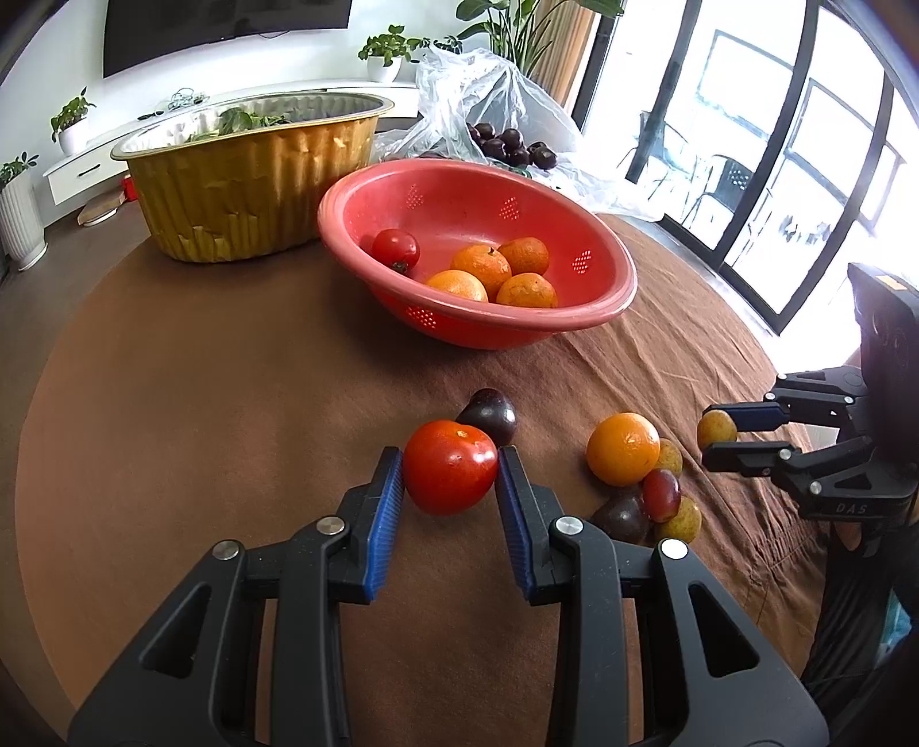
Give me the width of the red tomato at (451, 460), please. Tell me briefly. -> Somewhere near 3.0cm.
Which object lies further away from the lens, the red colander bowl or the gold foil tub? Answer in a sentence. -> The red colander bowl is the more distant one.
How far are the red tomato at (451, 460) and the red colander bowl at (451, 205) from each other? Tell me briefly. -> Close to 22.8cm.
